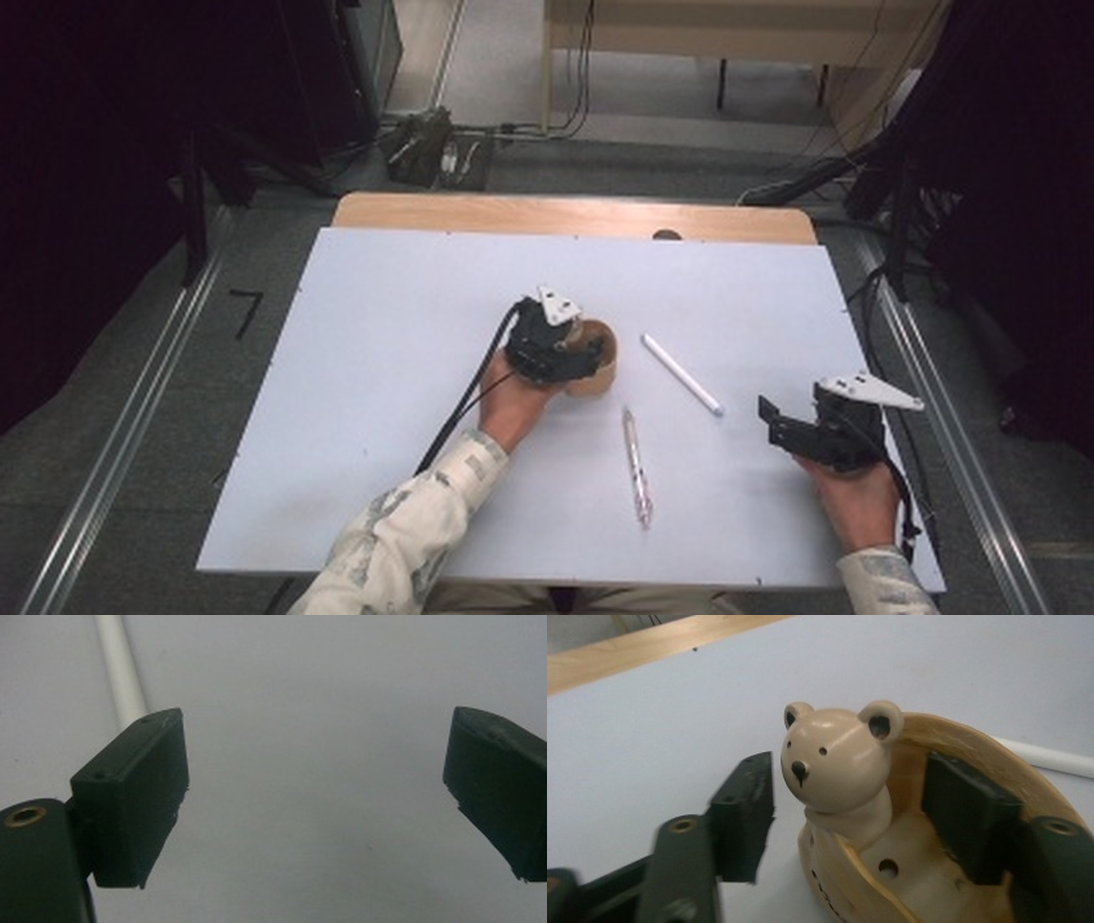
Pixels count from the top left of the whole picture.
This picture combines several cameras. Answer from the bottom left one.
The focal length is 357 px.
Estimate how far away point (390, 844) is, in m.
0.136
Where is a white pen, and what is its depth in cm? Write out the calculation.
Pixel: (117, 650)
Edge pixels: (102, 648), (128, 642)
Size in pixels = sqrt((128 - 102)^2 + (648 - 642)^2) = 27 px
Real size ≈ 1.3 cm
Depth = focal length * real size / size in pixels = 357 * 1.3 / 27 = 17.2 cm
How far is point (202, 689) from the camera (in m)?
0.175
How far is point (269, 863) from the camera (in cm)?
13.2
